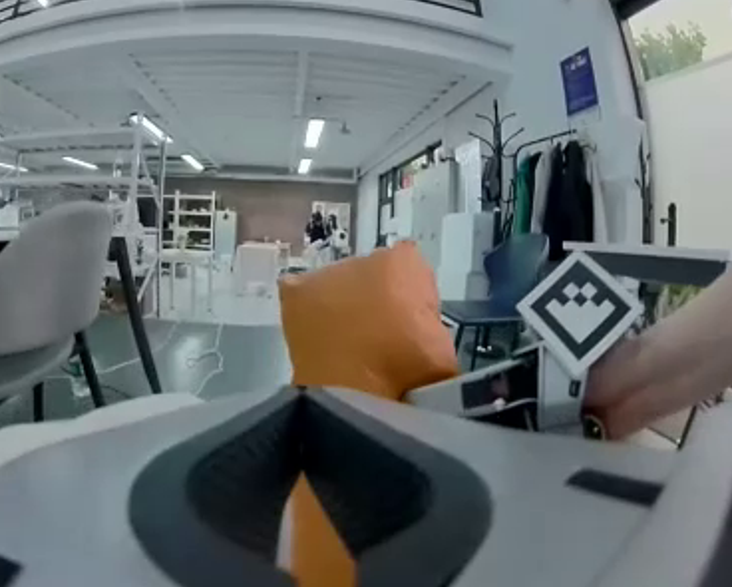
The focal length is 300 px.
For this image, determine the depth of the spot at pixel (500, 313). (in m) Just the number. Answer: 1.48
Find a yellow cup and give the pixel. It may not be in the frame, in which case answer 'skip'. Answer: skip
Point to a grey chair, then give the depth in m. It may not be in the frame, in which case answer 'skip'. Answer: (26, 299), 0.33 meters
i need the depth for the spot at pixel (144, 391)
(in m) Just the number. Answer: 1.11
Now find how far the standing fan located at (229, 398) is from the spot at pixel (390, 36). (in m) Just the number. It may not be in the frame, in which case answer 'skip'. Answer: skip
